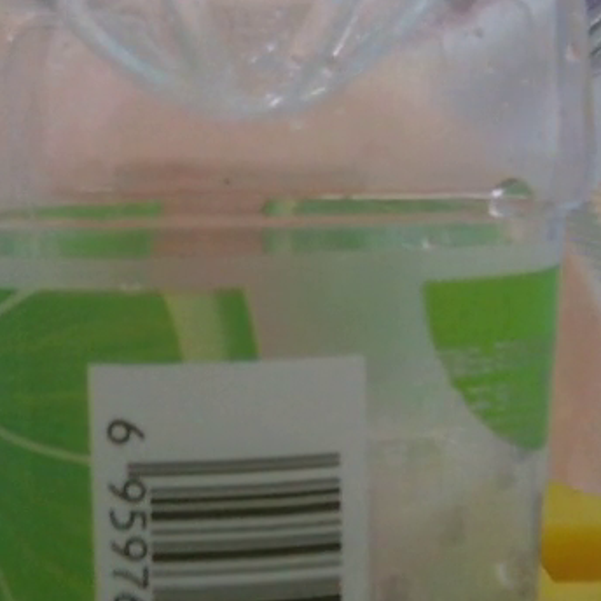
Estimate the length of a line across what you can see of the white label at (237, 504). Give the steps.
Real span ~ 2.0 cm
Edges: (95, 509), (365, 501)
Span in pixels = sqrt((365 - 95)**2 + (509 - 501)**2) = 270 px
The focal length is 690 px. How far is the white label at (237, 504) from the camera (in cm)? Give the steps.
Depth = focal length * real span / span in pixels = 690 * 2.0 / 270 = 5.1 cm
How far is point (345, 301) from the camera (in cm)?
5.1
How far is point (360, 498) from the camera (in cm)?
5.1
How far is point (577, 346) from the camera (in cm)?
27.7
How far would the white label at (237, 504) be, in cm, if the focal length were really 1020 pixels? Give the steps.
Depth = focal length * real span / span in pixels = 1020 * 2.0 / 270 = 7.6 cm
